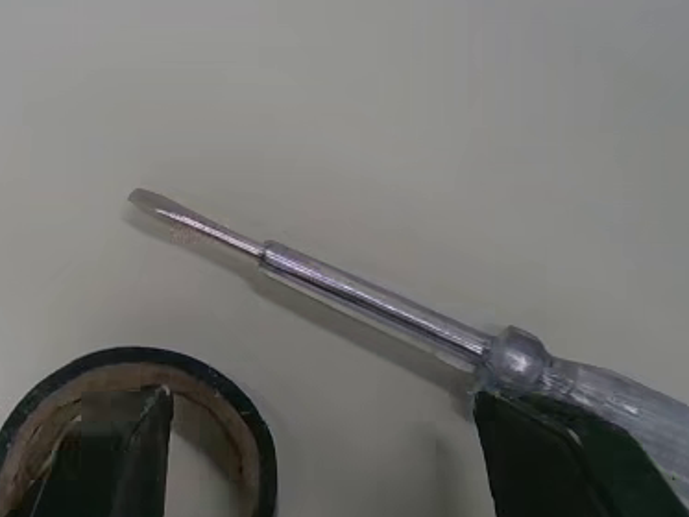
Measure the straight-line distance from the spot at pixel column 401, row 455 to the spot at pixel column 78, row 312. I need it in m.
About 0.056 m.
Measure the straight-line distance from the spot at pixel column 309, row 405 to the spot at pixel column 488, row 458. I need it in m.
About 0.028 m.
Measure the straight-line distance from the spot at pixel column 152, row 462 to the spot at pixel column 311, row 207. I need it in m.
About 0.052 m.
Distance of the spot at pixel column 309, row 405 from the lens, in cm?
About 11.3 cm.
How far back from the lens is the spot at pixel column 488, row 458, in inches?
About 4.3 in.
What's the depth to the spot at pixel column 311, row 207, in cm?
About 12.5 cm.
